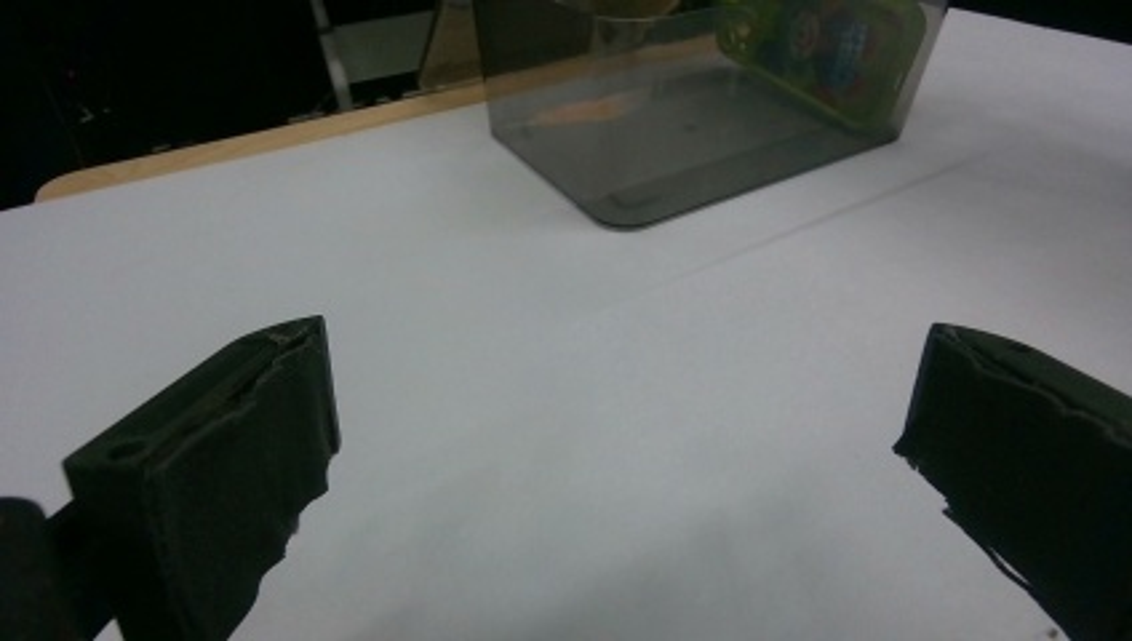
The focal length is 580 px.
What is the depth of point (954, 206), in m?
0.301
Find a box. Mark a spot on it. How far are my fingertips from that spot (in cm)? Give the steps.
Where the fingertips would meet: at (615, 359), depth ≈ 11.4 cm
Box: at (671, 100), depth ≈ 25.8 cm
Forward = object depth − fingertip depth = 25.8 − 11.4 = 14.4 cm
Right of the fingertips ≈ 3.7 cm
Down from the fingertips ≈ -10.6 cm
Distance = √(forward² + right² + down²) = √(14.4² + 3.7² + (-10.6)²) = 18.3 cm
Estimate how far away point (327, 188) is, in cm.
34.0
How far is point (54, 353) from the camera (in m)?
0.240
